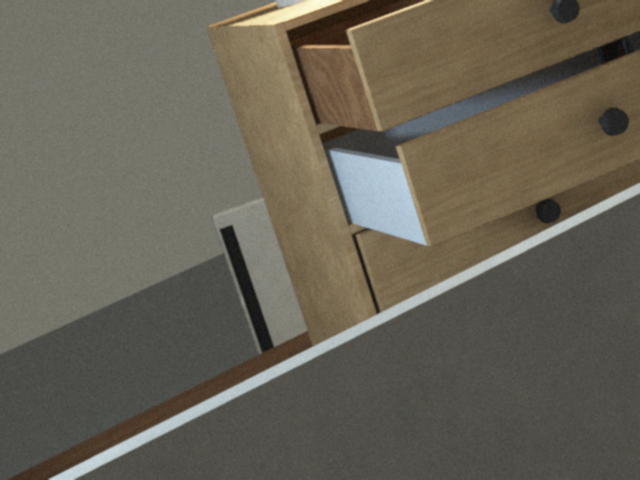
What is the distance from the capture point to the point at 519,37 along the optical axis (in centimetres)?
147.2

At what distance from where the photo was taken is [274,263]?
3090mm

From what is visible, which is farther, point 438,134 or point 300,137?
point 300,137

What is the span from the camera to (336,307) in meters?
1.734

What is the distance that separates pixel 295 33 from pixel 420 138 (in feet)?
1.521

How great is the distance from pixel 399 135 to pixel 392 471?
0.746 metres

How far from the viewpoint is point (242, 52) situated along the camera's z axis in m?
1.697

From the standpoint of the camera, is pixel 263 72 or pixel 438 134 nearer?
pixel 438 134

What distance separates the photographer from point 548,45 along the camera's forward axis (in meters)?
1.484

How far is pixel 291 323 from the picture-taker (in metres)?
3.121

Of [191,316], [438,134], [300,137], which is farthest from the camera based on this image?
[191,316]

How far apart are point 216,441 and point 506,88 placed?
895mm

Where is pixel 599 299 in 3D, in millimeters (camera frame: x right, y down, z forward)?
(196, 42, 1062)

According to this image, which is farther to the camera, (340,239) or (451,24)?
(340,239)

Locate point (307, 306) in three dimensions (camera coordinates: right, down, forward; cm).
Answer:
(-1.5, 8.1, 184.4)

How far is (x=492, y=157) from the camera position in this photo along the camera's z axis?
143.9 cm

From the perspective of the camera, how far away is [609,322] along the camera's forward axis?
42.03 inches

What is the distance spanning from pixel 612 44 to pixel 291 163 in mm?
377

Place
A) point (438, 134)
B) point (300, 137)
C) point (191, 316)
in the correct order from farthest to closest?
point (191, 316)
point (300, 137)
point (438, 134)

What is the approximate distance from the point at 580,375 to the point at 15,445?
4.019 m

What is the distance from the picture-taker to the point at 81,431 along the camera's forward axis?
15.711ft

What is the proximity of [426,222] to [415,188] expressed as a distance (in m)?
0.035

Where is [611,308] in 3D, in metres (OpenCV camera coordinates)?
(0.206, 0.048, 1.068)
